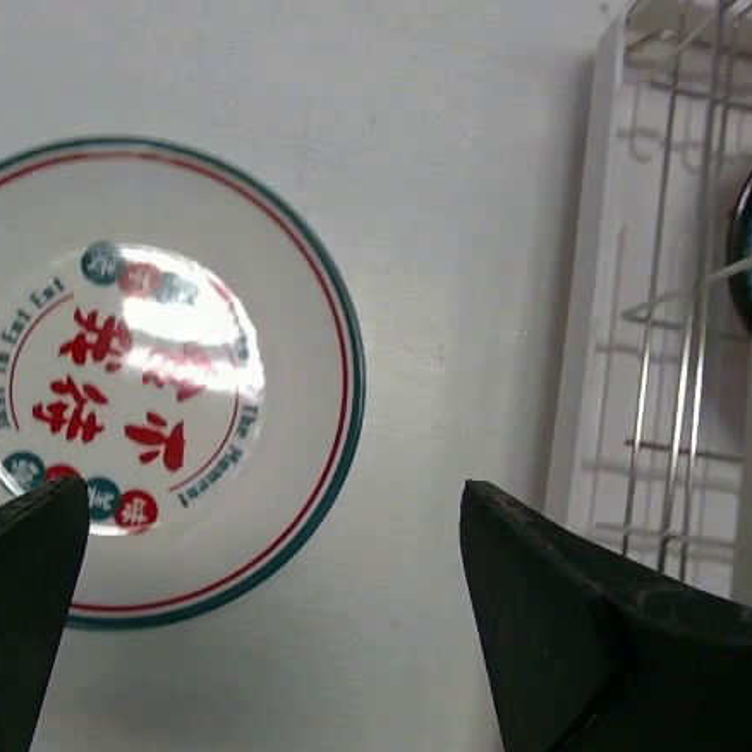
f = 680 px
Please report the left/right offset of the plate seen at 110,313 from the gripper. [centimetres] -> It's 7.4cm to the left.
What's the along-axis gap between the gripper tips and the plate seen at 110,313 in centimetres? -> Roughly 13.4cm.
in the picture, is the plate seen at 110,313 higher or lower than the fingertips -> In the picture, the plate seen at 110,313 appears higher than the fingertips.
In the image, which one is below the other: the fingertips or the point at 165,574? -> In the image, the point at 165,574 is below the fingertips.
